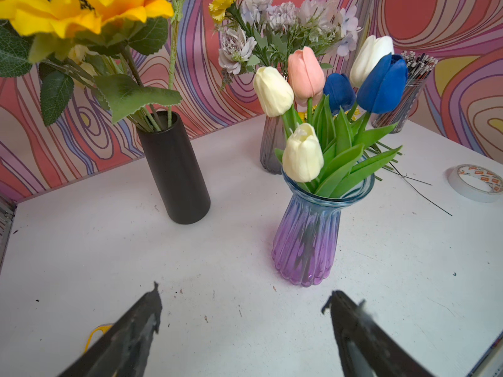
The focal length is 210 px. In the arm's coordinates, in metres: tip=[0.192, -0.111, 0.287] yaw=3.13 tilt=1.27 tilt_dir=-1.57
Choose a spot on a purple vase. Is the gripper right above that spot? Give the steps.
Purple vase: pixel (305, 242)
Going straight down, the gripper lands: below the picture
Gap right in the picture ≈ 0.082 m
Gap up in the picture ≈ 0.125 m
Picture right, in the arm's axes = (cos(yaw), sin(yaw)) = (cos(3.13), sin(3.13)) = (-1.000, 0.012)
Picture up, in the arm's axes = (-sin(yaw), cos(yaw)) = (-0.012, -1.000)
Move = gap right × picture right + gap up × picture up = 0.082 × (-1.000, 0.012) + 0.125 × (-0.012, -1.000) = (-0.084, -0.124) m
New position = tip + move = (0.192, -0.111) + (-0.084, -0.124) = (0.108, -0.235) m
Distance to move = √((-0.084)² + (-0.124)²) = 0.150 m
Lined up (within 0.02 m)? 0.150 ≥ 0.02, so no
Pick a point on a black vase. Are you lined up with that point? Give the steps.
Black vase: pixel (166, 145)
Going straight down, the gripper lands: below the picture
Gap right in the picture ≈ -0.123 m
Gap up in the picture ≈ 0.247 m
Picture right, in the arm's axes = (cos(yaw), sin(yaw)) = (cos(3.13), sin(3.13)) = (-1.000, 0.012)
Picture up, in the arm's axes = (-sin(yaw), cos(yaw)) = (-0.012, -1.000)
Move = gap right × picture right + gap up × picture up = -0.123 × (-1.000, 0.012) + 0.247 × (-0.012, -1.000) = (0.120, -0.248) m
New position = tip + move = (0.192, -0.111) + (0.120, -0.248) = (0.312, -0.359) m
Distance to move = √(0.120² + (-0.248)²) = 0.276 m
Lined up (within 0.02 m)? 0.276 ≥ 0.02, so no
